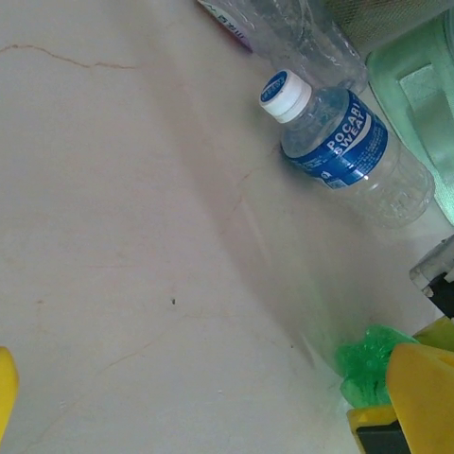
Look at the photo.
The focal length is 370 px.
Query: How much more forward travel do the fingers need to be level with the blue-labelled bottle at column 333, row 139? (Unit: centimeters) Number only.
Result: 18.0
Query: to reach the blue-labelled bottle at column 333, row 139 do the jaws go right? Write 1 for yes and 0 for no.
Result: 1
